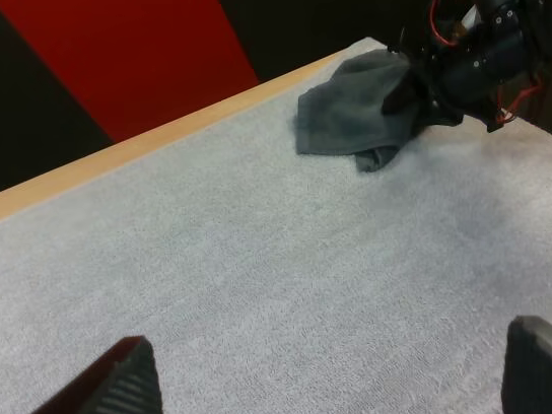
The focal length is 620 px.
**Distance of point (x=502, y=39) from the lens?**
about 527 mm

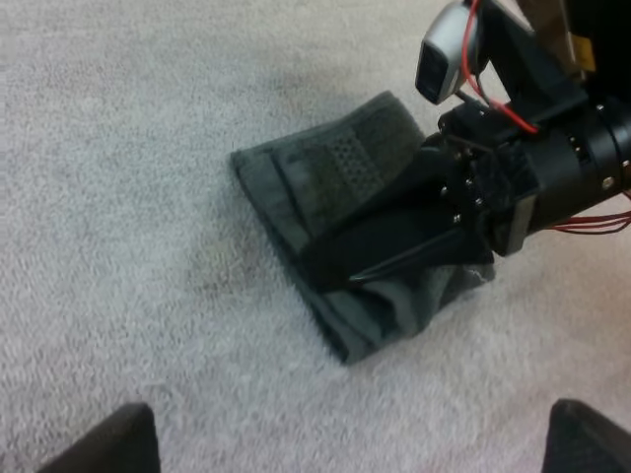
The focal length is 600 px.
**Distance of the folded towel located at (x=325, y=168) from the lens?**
about 390 mm

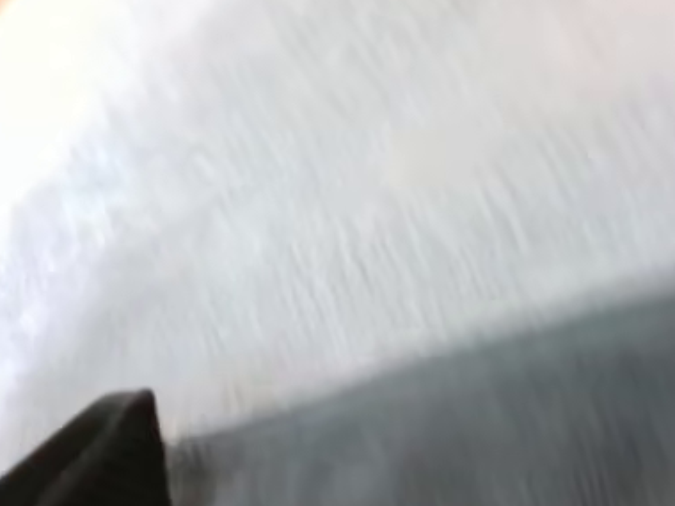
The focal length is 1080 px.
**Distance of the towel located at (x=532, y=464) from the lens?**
about 224 mm

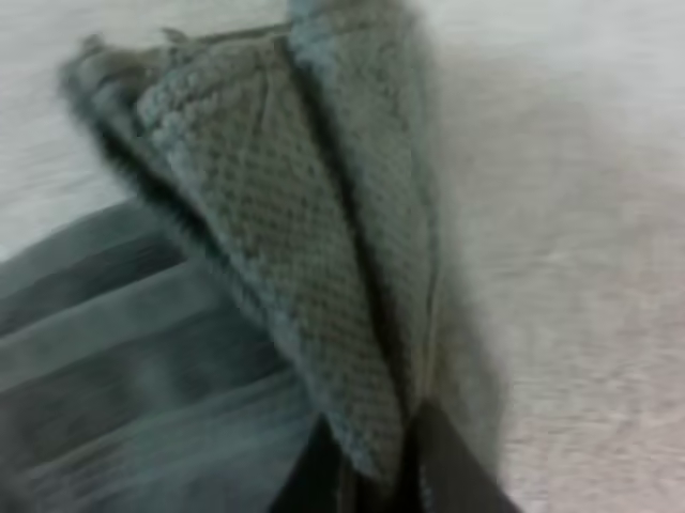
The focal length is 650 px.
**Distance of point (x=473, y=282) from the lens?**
about 216 mm

